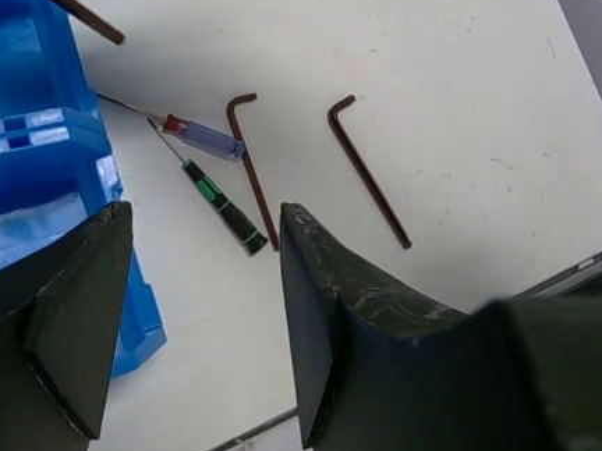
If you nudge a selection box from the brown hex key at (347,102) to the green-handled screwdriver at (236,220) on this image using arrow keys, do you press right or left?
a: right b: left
b
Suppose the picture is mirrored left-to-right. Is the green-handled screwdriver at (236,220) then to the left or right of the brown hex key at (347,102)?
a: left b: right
b
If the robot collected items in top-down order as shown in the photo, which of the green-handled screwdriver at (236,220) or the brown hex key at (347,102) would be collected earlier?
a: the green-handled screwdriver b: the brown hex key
b
